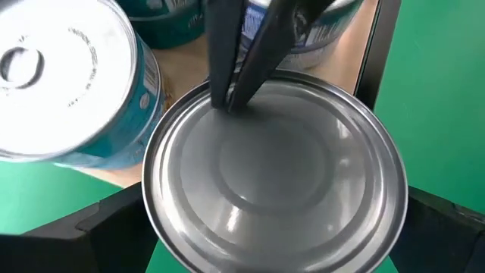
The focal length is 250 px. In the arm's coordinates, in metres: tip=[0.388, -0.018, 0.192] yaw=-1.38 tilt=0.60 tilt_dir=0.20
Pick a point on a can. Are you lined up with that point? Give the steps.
Can: pixel (275, 185)
Spot straight below the gripper: (267, 181)
Offset right in the image ≈ 0.000 m
Offset up in the image ≈ -0.003 m
Image right, in the arm's axes = (cos(yaw), sin(yaw)) = (cos(-1.38), sin(-1.38)) = (0.190, -0.982)
Image up, in the arm's axes = (-sin(yaw), cos(yaw)) = (0.982, 0.190)
Move = offset right · image right + offset up · image up = 0.000 · (0.190, -0.982) + (-0.003) · (0.982, 0.190) = (-0.003, -0.001) m
Target = tip + move = (0.388, -0.018) + (-0.003, -0.001) = (0.385, -0.019) m
Distance to move = √((-0.003)² + (-0.001)²) = 0.003 m
Lined up (within 0.02 m)? 0.003 < 0.02, so yes
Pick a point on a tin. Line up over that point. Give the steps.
Tin: pixel (312, 50)
Spot straight below the gripper: (267, 181)
Offset right in the image ≈ 0.030 m
Offset up in the image ≈ 0.076 m
Image right, in the arm's axes = (cos(yaw), sin(yaw)) = (cos(-1.38), sin(-1.38)) = (0.190, -0.982)
Image up, in the arm's axes = (-sin(yaw), cos(yaw)) = (0.982, 0.190)
Move = offset right · image right + offset up · image up = 0.030 · (0.190, -0.982) + 0.076 · (0.982, 0.190) = (0.080, -0.015) m
Target = tip + move = (0.388, -0.018) + (0.080, -0.015) = (0.468, -0.033) m
Distance to move = √(0.080² + (-0.015)²) = 0.081 m
Lined up to begin with (within 0.02 m)? 0.081 ≥ 0.02, so no
